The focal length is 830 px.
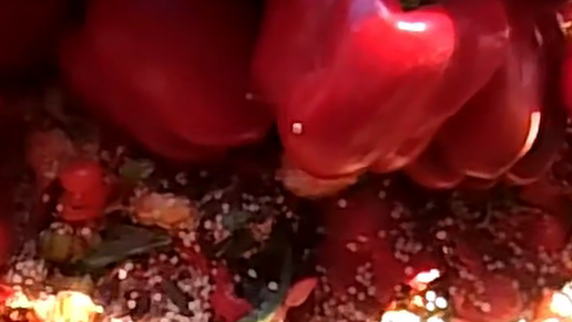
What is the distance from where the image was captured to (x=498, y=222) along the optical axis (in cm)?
43.8

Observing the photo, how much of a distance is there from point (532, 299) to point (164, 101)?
0.215m

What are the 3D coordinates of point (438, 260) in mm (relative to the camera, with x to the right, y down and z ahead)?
(77, 51, 423)

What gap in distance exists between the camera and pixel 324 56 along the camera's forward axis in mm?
320

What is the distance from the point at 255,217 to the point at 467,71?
12.9 cm

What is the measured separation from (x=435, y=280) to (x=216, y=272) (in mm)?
111

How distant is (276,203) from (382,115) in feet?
0.362

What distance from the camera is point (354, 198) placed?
0.417 metres

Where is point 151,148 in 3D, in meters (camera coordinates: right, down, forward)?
(-0.066, -0.006, 0.405)

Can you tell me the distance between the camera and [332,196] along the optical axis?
416mm

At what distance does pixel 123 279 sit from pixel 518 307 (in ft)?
0.672

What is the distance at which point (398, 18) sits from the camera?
30.8 cm

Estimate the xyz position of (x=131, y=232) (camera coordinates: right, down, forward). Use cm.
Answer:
(-8.0, 3.7, 42.4)

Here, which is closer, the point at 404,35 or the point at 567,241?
the point at 404,35

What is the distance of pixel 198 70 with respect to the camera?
0.373 m

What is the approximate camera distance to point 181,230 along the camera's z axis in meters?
0.415

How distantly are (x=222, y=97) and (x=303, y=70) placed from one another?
64 millimetres

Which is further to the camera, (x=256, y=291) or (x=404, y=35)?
(x=256, y=291)

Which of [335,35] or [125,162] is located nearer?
[335,35]

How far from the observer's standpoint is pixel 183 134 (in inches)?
15.34

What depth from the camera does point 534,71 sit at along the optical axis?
1.230 ft
